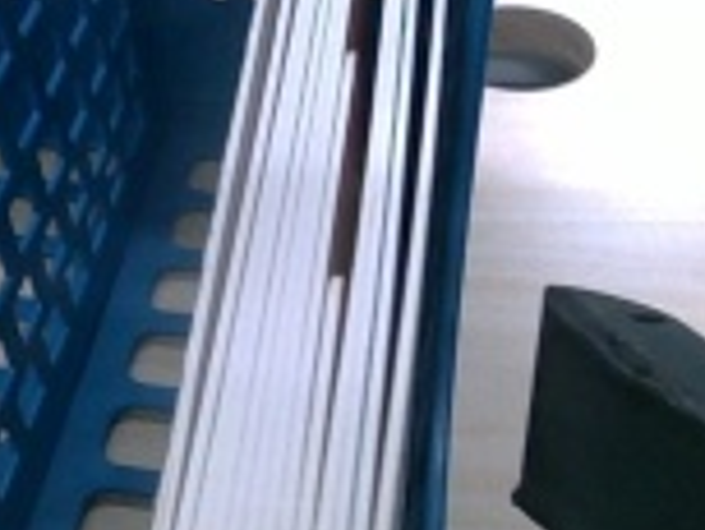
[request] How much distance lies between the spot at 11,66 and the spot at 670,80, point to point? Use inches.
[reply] 8.9 inches
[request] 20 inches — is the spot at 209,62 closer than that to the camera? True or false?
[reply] true
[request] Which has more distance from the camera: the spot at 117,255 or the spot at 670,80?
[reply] the spot at 670,80
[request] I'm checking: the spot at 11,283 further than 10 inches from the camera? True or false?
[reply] false
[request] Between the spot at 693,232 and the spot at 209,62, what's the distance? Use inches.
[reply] 5.5 inches
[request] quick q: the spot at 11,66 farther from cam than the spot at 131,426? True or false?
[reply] false
